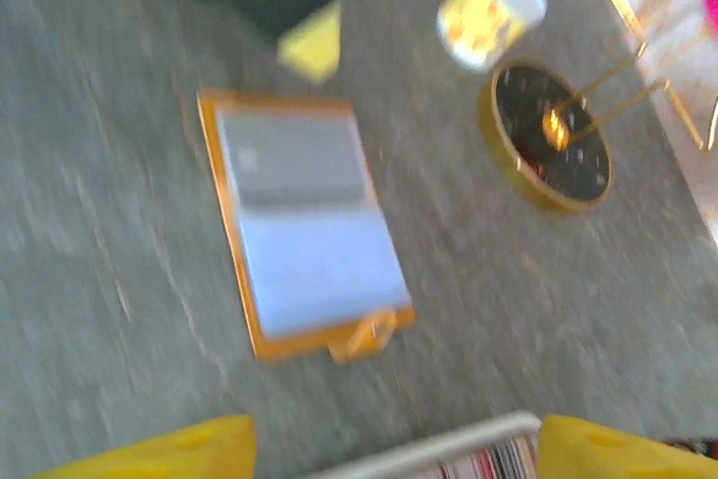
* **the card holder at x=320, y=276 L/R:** Left.
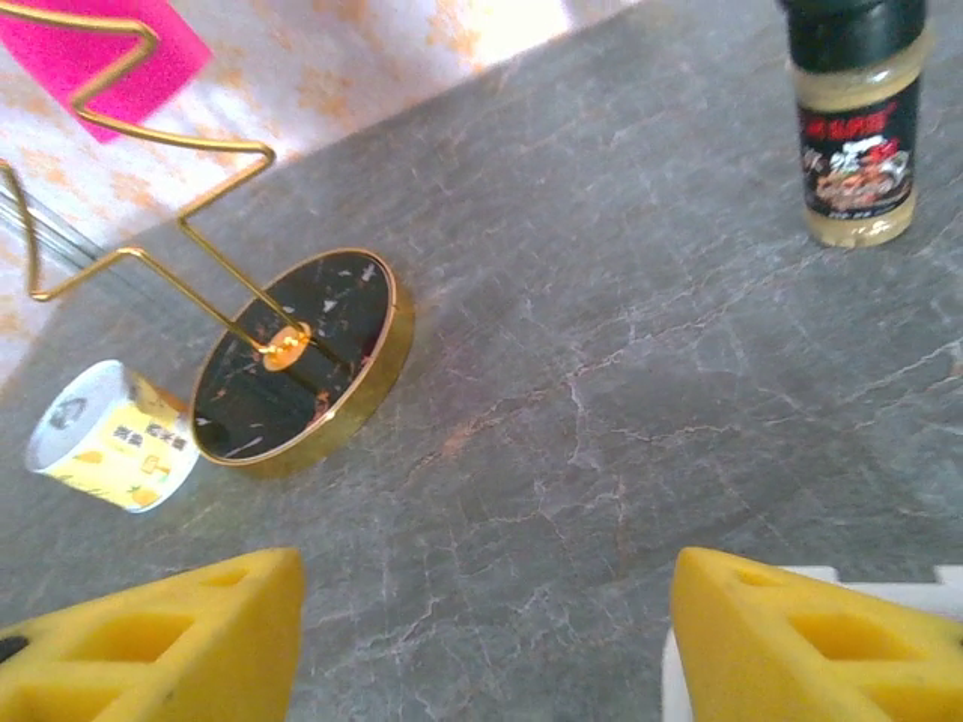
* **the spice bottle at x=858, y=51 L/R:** Right.
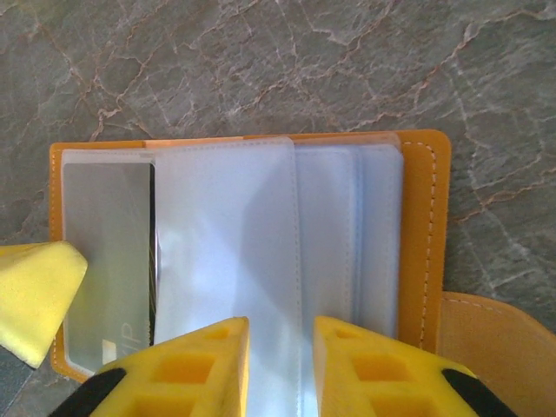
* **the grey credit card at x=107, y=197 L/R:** Left.
